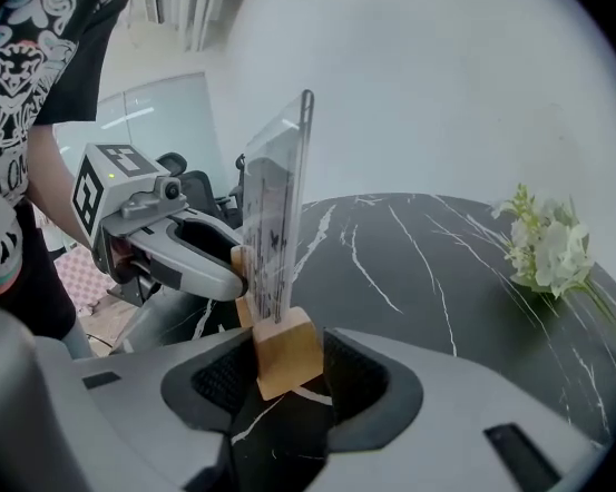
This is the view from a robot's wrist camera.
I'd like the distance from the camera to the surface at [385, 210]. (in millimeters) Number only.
356
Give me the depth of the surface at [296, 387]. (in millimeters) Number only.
92
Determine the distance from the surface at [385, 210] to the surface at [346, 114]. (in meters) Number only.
0.527
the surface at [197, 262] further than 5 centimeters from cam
Yes
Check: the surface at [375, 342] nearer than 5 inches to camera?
Yes
